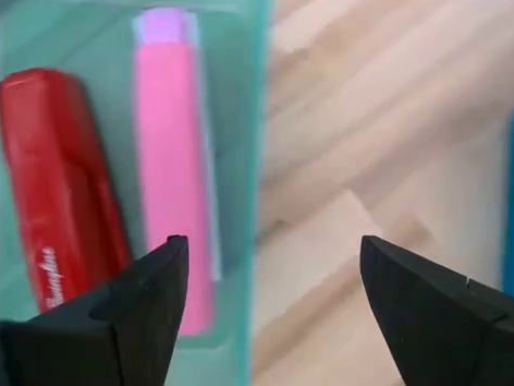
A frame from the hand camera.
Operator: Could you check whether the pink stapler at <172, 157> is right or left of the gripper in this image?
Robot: left
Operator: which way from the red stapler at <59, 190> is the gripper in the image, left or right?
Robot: right
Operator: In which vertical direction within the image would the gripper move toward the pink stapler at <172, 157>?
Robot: up
